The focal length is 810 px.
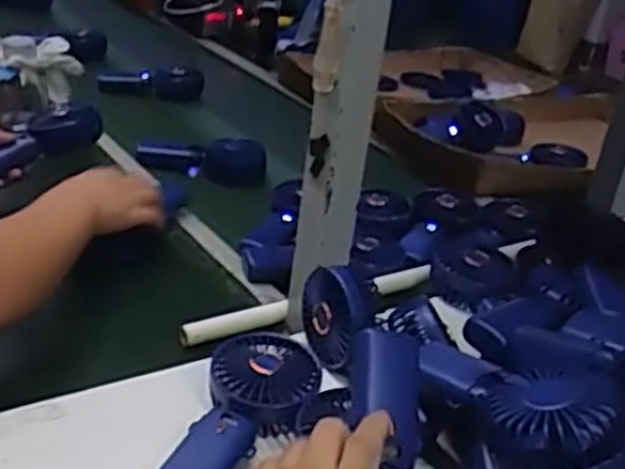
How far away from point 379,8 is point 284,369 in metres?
0.296

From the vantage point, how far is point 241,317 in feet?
2.580

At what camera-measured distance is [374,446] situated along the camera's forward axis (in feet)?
1.494

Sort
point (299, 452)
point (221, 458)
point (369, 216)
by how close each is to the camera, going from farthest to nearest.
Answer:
point (369, 216) > point (221, 458) > point (299, 452)

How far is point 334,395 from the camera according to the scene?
2.035 feet

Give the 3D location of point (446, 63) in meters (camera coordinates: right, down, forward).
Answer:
(0.324, -0.415, 1.974)

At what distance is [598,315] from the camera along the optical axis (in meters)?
0.690

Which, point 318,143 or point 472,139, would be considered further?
point 472,139

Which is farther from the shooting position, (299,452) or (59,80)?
(59,80)

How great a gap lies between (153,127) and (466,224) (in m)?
0.650

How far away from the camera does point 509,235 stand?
1058 mm

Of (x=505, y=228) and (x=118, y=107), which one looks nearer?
(x=505, y=228)

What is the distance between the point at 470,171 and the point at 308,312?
0.608 meters

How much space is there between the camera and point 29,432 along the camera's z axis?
590 millimetres

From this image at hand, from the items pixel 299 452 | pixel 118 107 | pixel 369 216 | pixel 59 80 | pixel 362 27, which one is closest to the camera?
pixel 299 452

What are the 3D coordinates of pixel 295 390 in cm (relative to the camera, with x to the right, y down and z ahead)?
(-1.3, 12.0, 62.1)

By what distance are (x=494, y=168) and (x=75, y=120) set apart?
64.2cm

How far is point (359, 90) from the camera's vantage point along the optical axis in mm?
676

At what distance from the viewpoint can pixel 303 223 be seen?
28.69 inches

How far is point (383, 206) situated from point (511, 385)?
1.777 feet

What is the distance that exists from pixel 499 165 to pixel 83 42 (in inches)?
35.85

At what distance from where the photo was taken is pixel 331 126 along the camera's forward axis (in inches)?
27.14

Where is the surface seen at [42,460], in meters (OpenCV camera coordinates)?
(-0.192, 0.161, 0.563)
